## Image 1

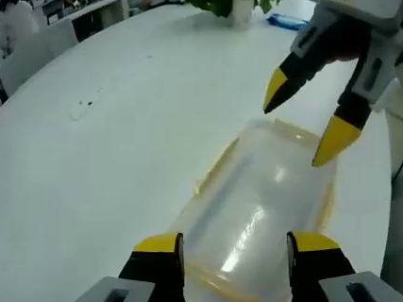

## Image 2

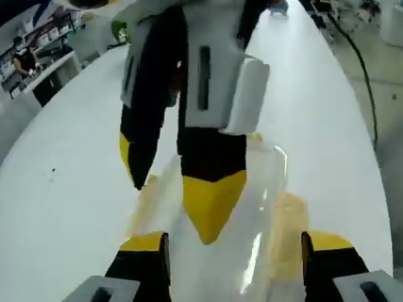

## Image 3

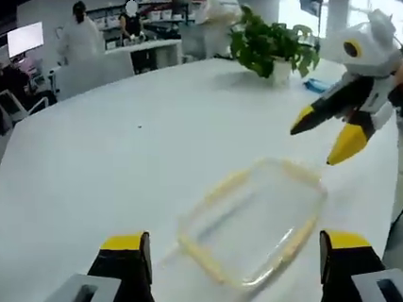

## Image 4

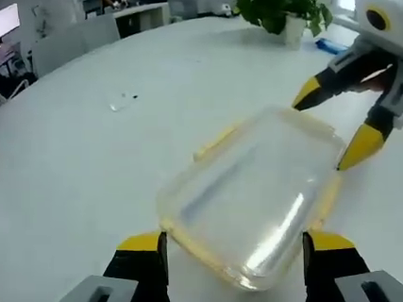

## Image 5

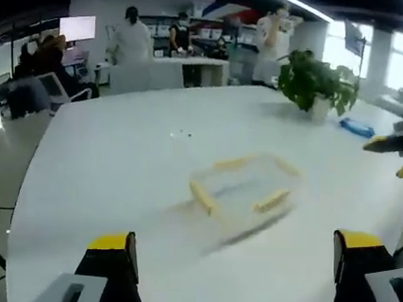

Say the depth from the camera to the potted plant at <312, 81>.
67.0 centimetres.

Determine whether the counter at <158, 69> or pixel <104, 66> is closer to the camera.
Looks like the counter at <158, 69>.

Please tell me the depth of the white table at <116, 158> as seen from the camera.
It's roughly 47.1 centimetres from the lens.

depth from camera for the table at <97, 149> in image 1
Approximately 30.6 centimetres.

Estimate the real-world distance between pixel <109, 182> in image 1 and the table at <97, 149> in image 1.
I'd say 7.4 centimetres.

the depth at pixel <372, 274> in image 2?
Around 4.3 centimetres.

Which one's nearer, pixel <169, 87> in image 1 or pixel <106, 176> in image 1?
Going with pixel <106, 176> in image 1.

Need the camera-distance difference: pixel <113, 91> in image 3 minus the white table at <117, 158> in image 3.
Approximately 41.1 centimetres.

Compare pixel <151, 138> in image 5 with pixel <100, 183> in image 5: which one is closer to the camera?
Looks like pixel <100, 183> in image 5.

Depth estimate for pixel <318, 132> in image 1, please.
28.7 centimetres from the camera.

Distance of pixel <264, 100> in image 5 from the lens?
I'd say 103.5 centimetres.

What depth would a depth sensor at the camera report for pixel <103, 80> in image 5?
Around 264.5 centimetres.

